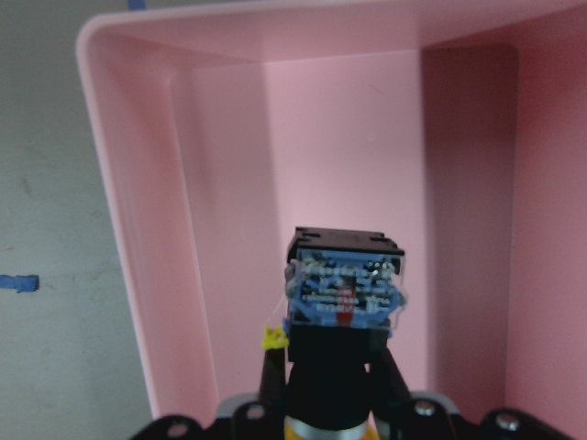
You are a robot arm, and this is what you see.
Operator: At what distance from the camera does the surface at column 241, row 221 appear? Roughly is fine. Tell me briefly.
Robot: 27 centimeters or so.
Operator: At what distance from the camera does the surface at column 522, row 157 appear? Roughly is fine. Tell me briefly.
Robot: 27 centimeters or so.
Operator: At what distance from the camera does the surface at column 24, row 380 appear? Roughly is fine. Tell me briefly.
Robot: 30 centimeters or so.
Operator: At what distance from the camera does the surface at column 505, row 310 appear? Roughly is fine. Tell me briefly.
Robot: 30 centimeters or so.
